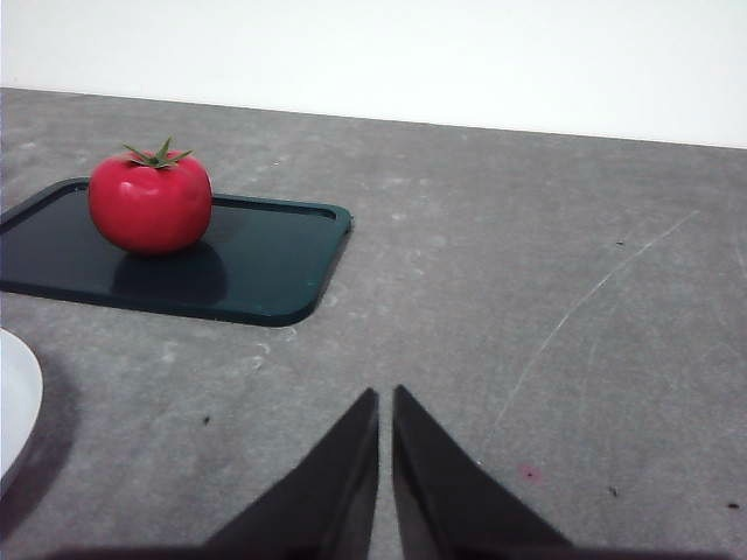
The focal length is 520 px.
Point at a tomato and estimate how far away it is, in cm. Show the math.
Location: (148, 198)
Edge pixels: (142, 151), (158, 253)
Span in the image = sqrt((158 - 142)^2 + (253 - 151)^2) = 103 px
Actual span ≈ 7.1 cm
Depth = focal length * actual span / span in the image = 520 * 7.1 / 103 = 35.8 cm
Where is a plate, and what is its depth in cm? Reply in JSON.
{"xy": [21, 385], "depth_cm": 26.4}
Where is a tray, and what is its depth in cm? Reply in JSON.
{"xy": [260, 267], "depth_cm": 37.5}
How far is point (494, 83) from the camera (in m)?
0.655
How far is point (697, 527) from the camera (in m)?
0.223
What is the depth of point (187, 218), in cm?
36.2
